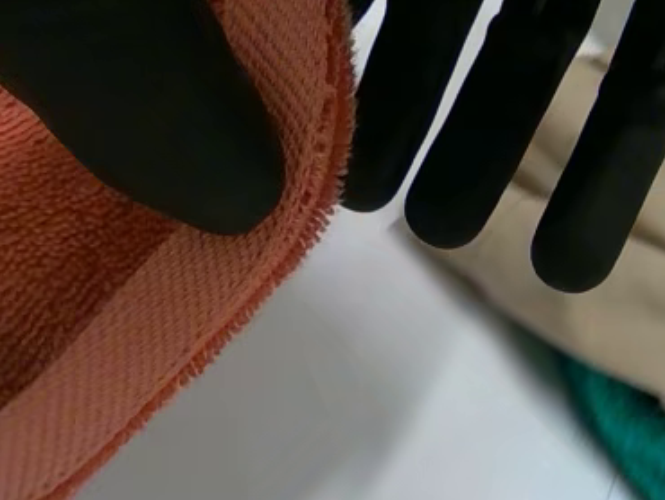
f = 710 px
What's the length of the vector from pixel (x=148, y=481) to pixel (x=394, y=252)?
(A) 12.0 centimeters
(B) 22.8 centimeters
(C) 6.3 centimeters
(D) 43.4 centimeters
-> A
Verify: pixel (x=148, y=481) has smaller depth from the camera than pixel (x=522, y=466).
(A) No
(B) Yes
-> B
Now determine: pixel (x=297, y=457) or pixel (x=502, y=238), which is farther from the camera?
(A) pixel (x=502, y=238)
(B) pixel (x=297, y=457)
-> A
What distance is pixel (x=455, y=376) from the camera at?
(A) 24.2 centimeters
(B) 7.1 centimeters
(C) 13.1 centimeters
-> A
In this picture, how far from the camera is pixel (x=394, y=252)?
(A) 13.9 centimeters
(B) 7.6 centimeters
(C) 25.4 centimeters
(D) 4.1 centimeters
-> C
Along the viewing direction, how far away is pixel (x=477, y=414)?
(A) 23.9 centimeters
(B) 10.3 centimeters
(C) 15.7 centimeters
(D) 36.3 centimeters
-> A
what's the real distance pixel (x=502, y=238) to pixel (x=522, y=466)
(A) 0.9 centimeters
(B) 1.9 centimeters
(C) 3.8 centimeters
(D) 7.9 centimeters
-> D
